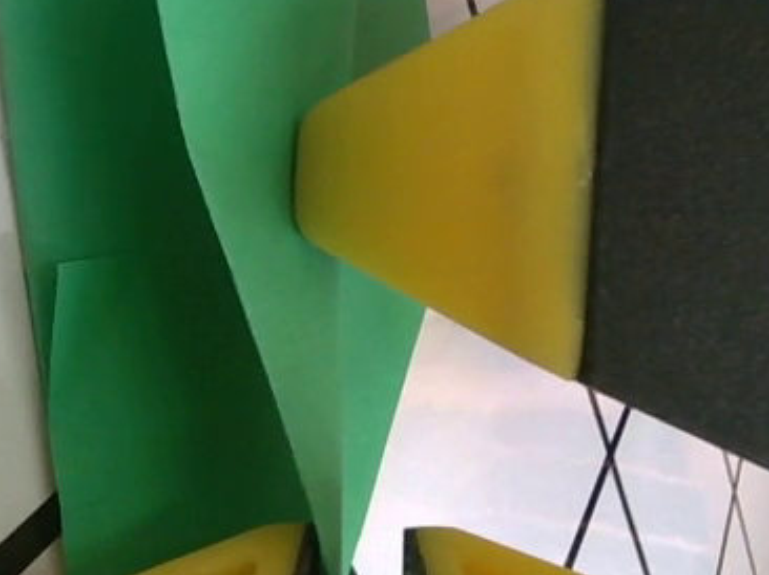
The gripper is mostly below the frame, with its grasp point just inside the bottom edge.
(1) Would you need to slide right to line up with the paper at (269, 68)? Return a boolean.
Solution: false
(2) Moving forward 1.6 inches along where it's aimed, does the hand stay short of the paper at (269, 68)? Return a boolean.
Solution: false
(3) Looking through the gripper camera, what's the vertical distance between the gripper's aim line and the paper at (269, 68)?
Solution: up: 2 inches
